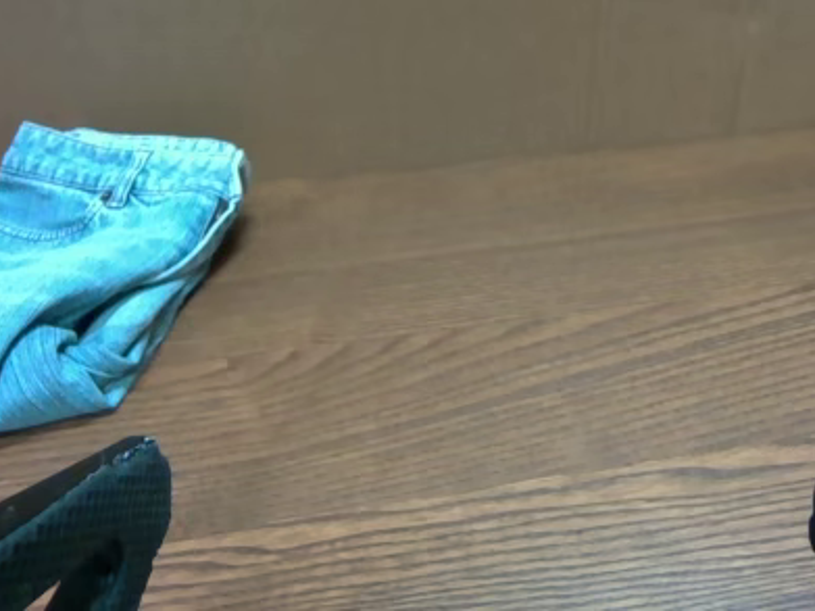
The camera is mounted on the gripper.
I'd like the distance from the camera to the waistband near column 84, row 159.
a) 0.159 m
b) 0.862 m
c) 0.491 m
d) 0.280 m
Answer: c) 0.491 m
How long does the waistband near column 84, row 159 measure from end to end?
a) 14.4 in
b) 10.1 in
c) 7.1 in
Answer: c) 7.1 in
